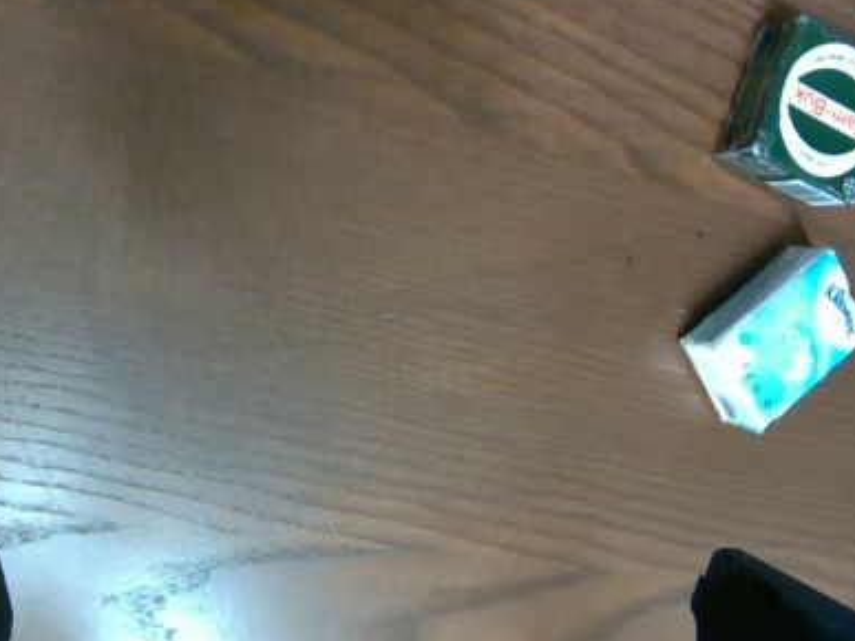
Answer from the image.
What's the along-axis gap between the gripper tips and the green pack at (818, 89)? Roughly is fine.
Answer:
0.25m
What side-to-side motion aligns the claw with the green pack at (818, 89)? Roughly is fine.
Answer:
0.20m to the right
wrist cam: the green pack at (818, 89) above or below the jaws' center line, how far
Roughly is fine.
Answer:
0.03m up
